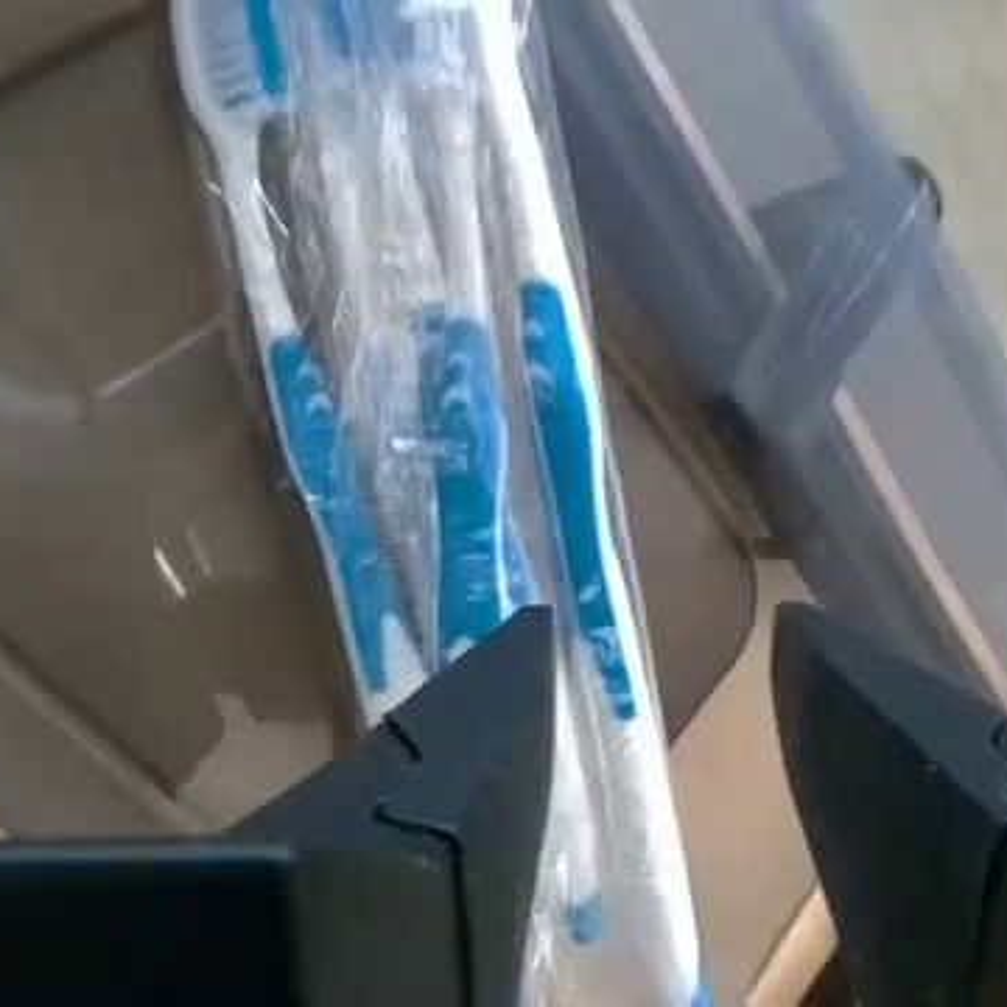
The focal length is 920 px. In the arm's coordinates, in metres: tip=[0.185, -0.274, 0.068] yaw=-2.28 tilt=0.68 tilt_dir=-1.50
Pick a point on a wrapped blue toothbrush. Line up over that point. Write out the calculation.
Wrapped blue toothbrush: at (440, 532)
Where the gripper would land: (607, 642)
Error right in the image ≈ -0.018 m
Error up in the image ≈ 0.015 m
Image right, in the arm's axes = (cos(yaw), sin(yaw)) = (cos(-2.28), sin(-2.28)) = (-0.651, -0.759)
Image up, in the arm's axes = (-sin(yaw), cos(yaw)) = (0.759, -0.651)
Move = error right · image right + error up · image up = -0.018 · (-0.651, -0.759) + 0.015 · (0.759, -0.651) = (0.023, 0.004) m
Target = tip + move = (0.185, -0.274) + (0.023, 0.004) = (0.208, -0.270) m
Distance to move = √(0.023² + 0.004²) = 0.023 m
Lined up before the move (within 0.02 m)? 0.023 ≥ 0.02, so no
